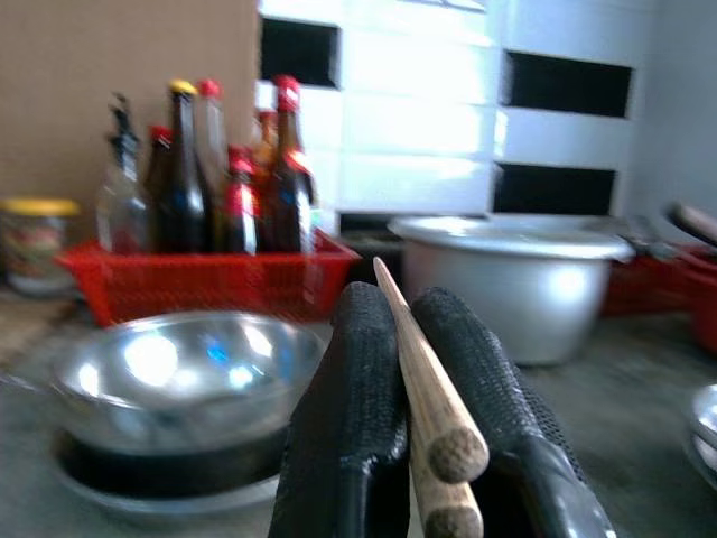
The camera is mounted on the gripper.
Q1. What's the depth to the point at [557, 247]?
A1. Around 38.1 cm.

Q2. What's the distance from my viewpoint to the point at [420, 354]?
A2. Around 6.6 cm.

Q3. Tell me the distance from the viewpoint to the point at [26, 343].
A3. Around 41.6 cm.

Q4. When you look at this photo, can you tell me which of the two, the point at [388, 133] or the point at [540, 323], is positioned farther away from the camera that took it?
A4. The point at [388, 133].

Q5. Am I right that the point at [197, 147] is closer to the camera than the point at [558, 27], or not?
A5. Yes.

